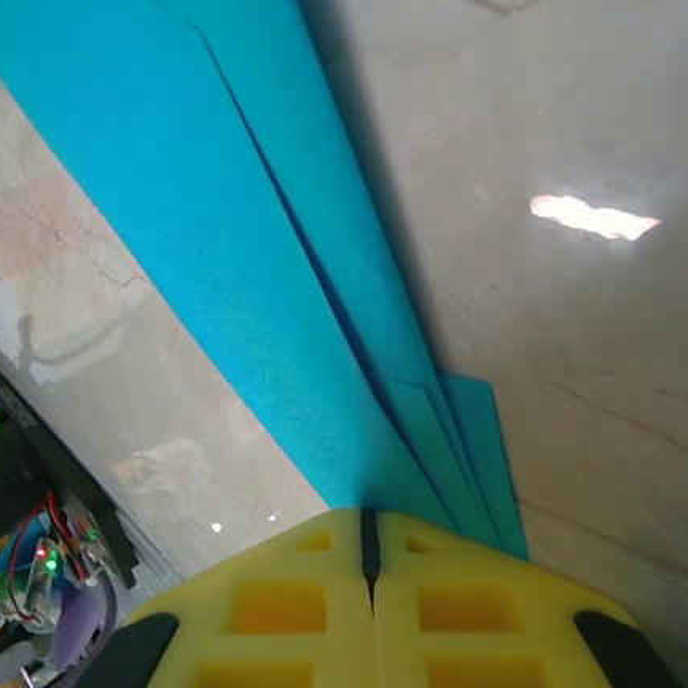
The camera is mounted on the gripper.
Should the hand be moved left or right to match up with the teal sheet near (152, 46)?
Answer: left
